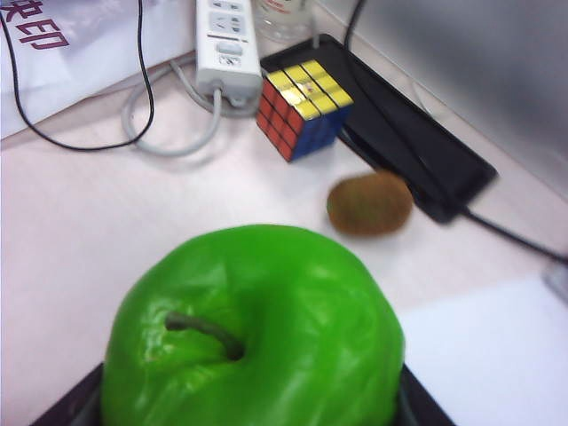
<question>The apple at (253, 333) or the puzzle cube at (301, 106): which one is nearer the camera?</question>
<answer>The apple</answer>
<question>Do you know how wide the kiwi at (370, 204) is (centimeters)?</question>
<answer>About 6.7 centimeters</answer>
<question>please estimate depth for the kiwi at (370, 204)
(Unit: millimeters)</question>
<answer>About 304 millimeters</answer>
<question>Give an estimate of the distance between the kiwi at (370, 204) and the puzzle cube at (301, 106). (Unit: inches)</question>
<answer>About 3.9 inches</answer>
